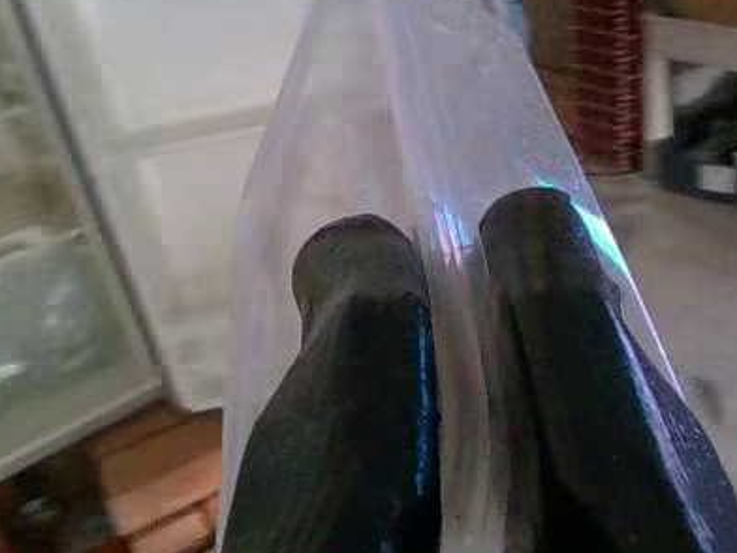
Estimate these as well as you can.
The depth of the surface at <457, 347> is 86 mm.
The depth offset of the surface at <68, 286> relative to the surface at <707, 476> is 989 mm.
The surface at <47, 47> has a depth from the camera of 820 mm.
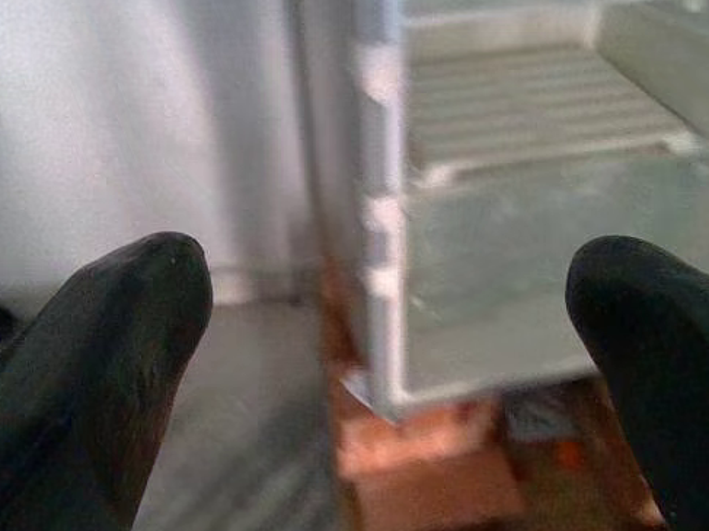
The depth of the surface at <322, 152> is 832 mm.
The surface at <150, 192> has a depth from the camera of 978 mm.
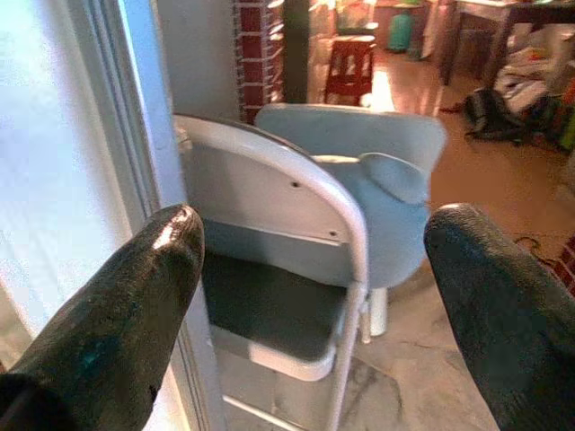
The depth of the surface at <272, 153> is 325 mm.
The surface at <252, 225> has a depth from the camera of 469 mm.
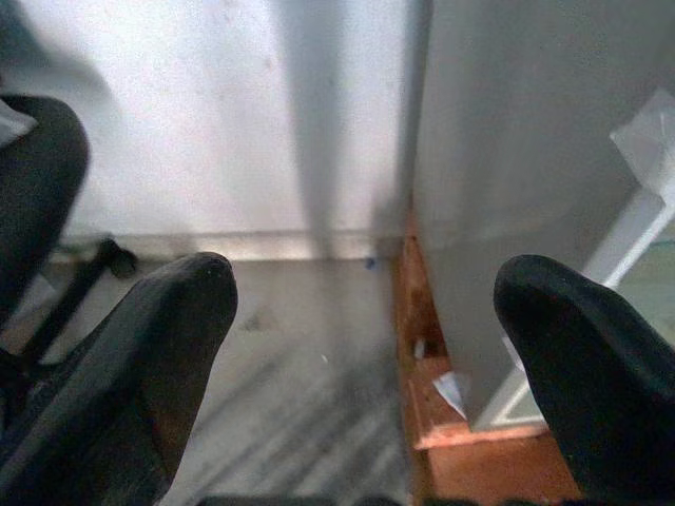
The depth of the surface at <235, 51> is 601 mm.
The surface at <399, 101> has a depth from the camera of 662 mm.
